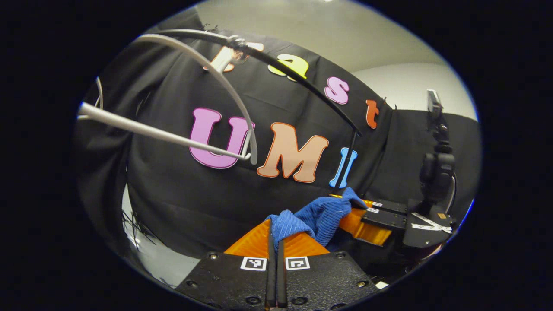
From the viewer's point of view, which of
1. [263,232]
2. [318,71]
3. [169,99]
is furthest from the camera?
[318,71]

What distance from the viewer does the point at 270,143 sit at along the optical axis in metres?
0.599

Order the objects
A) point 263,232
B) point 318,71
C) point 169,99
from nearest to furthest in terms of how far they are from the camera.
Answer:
point 263,232, point 169,99, point 318,71

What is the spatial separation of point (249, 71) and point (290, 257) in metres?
0.765

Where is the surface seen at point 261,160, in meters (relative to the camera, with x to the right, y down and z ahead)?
(-0.064, 0.012, 0.594)

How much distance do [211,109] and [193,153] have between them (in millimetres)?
237

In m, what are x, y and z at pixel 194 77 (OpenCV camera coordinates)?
(-0.420, -0.467, 0.502)

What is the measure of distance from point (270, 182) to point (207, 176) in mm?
275

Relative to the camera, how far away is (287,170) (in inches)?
24.15

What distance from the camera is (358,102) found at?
709mm

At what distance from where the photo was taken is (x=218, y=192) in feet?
1.775

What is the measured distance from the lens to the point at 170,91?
47.6 cm

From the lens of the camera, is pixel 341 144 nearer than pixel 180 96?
No

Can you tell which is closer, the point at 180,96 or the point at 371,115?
the point at 180,96

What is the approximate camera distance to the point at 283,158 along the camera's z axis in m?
0.603

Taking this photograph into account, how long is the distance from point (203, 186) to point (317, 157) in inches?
21.33

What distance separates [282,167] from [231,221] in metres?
0.384

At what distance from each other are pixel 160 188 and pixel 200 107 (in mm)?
476

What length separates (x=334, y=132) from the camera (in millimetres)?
669

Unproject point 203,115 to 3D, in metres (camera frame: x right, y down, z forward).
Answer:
(-0.321, -0.212, 0.520)

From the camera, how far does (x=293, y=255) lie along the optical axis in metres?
0.075

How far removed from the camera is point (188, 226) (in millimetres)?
518

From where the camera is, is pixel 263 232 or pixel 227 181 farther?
pixel 227 181
